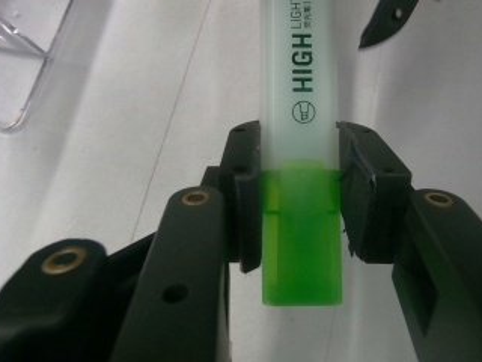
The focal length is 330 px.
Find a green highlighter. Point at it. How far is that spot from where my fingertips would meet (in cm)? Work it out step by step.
Where the fingertips would meet: pixel (291, 166), depth ≈ 10.8 cm
Green highlighter: pixel (300, 162), depth ≈ 9.0 cm
Ahead = object depth - fingertip depth = 9.0 - 10.8 = -1.8 cm
Right of the fingertips ≈ 0.2 cm
Down from the fingertips ≈ -0.1 cm
Distance = √(ahead² + right² + down²) = √((-1.8)² + 0.2² + (-0.1)²) = 1.8 cm
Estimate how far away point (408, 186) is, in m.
0.079
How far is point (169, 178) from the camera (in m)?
0.150
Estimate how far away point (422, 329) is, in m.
0.069
